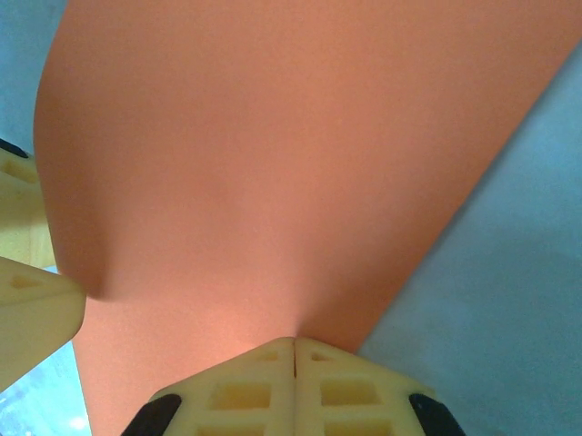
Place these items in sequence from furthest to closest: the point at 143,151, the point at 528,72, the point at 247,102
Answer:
the point at 143,151 > the point at 247,102 > the point at 528,72

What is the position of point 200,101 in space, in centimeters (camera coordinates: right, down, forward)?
(-2.3, -3.0, 9.0)

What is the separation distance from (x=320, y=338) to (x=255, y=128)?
0.176 ft

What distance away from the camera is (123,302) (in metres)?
0.12

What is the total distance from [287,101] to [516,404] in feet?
0.26

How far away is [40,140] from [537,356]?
154 millimetres

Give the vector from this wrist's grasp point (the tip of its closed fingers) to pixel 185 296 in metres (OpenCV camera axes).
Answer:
(-0.032, -0.013, 0.015)

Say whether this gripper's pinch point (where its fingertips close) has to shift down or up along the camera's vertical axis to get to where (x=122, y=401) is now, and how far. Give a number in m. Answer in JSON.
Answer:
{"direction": "down", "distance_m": 0.034}

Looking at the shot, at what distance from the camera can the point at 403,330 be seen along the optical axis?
0.08m

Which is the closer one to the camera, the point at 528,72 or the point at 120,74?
the point at 528,72

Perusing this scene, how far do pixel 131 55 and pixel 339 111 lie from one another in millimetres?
64

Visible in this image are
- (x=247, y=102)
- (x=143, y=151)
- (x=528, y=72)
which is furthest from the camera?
(x=143, y=151)

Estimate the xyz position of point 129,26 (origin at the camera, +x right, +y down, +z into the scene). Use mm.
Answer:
(-44, -53, 96)

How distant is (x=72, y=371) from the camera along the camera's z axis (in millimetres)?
166

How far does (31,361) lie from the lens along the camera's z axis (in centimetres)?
8.2

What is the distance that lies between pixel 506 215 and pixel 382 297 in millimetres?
30

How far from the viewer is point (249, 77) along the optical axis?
0.08 metres

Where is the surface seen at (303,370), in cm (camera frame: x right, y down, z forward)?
(0.2, 3.0, 7.3)

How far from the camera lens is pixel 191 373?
11.5 cm

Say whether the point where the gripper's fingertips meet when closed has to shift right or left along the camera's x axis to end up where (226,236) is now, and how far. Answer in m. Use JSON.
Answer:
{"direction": "left", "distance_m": 0.018}

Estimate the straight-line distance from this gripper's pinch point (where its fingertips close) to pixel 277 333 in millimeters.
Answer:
7

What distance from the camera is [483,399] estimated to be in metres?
0.07

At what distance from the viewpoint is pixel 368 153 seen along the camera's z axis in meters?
0.07

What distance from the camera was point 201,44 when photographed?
0.09 m

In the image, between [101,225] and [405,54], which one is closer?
[405,54]

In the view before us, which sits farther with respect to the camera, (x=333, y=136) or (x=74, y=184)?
(x=74, y=184)

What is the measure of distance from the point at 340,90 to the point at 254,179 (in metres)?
0.03
